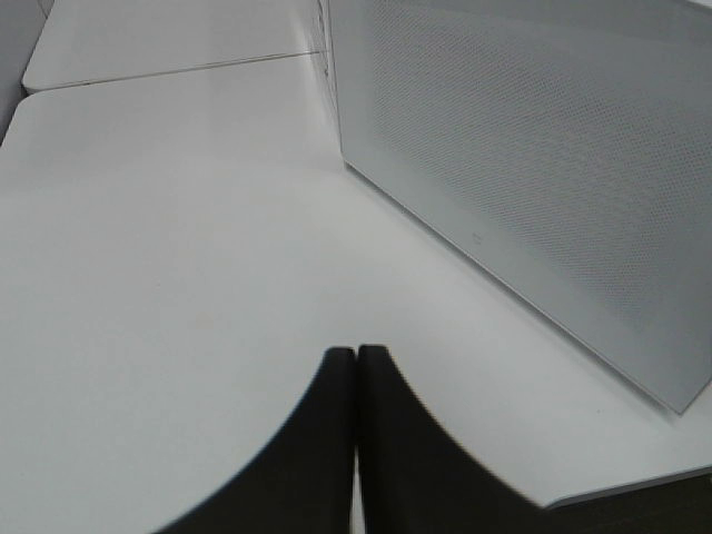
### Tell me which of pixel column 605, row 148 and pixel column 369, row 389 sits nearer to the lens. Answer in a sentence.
Of pixel column 605, row 148 and pixel column 369, row 389, nearest the camera position is pixel column 369, row 389.

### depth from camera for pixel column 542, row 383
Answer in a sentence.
From the look of it, pixel column 542, row 383 is 0.383 m from the camera.

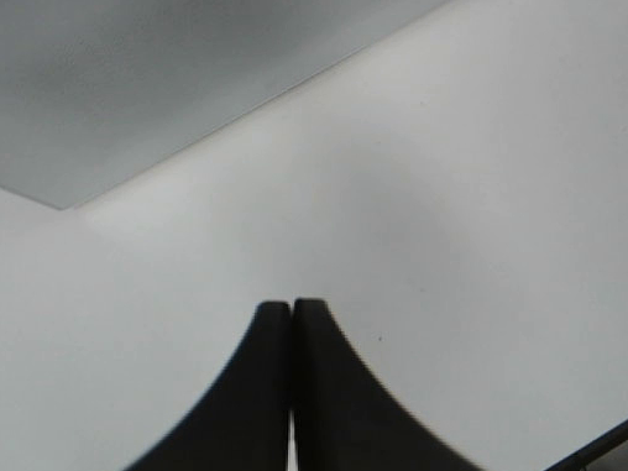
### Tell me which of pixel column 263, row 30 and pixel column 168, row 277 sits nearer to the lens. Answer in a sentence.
Of pixel column 263, row 30 and pixel column 168, row 277, nearest the camera position is pixel column 263, row 30.

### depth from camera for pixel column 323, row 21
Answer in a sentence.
From the look of it, pixel column 323, row 21 is 0.362 m from the camera.

